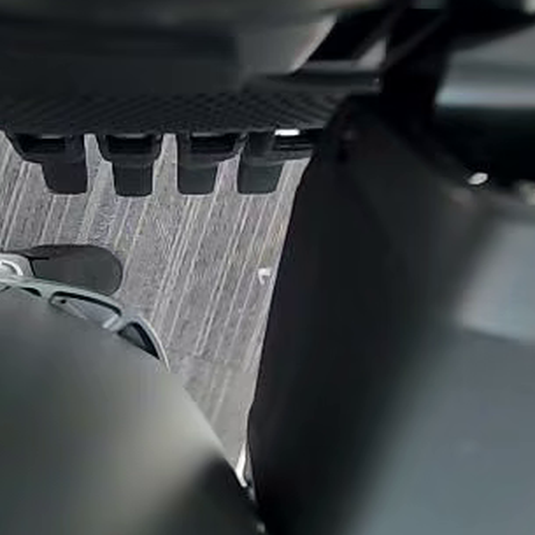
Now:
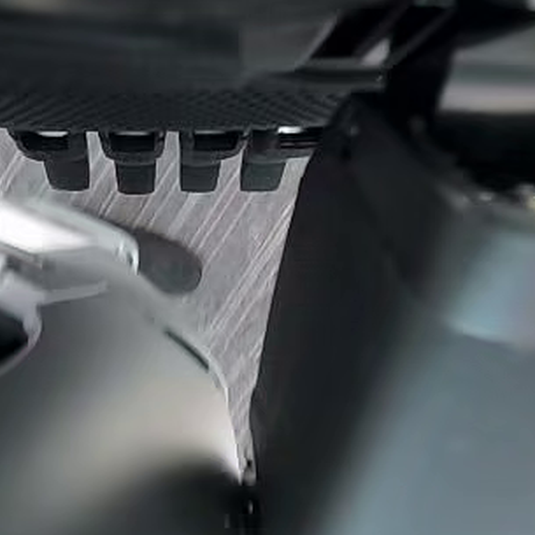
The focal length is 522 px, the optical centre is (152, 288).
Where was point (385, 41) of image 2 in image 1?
on the gripper
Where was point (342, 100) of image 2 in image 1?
on the gripper
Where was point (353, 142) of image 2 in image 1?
on the gripper
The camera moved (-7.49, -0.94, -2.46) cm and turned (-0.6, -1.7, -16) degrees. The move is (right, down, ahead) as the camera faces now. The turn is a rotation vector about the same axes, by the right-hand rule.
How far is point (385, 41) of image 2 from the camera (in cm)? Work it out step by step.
Match in image 1: it moves with the camera, so can't triangulate
Estimated depth ≈ 5.5 cm
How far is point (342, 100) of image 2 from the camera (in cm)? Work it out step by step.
Match in image 1: it moves with the camera, so can't triangulate
Estimated depth ≈ 6.2 cm
